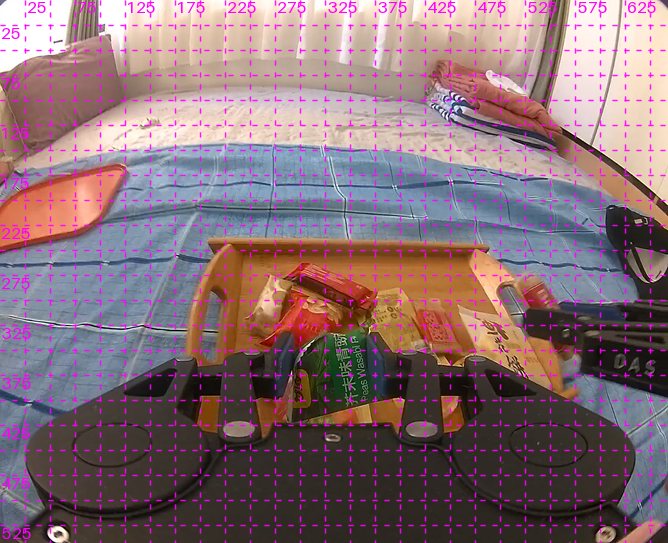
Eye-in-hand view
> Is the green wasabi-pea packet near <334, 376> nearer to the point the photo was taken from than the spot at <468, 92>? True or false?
true
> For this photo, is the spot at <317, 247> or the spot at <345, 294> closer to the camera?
the spot at <345, 294>
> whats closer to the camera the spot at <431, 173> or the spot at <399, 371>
the spot at <399, 371>
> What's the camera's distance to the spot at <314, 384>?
13.2 centimetres
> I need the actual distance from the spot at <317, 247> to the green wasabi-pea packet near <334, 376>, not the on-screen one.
24.1 centimetres
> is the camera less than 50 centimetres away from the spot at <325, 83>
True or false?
false
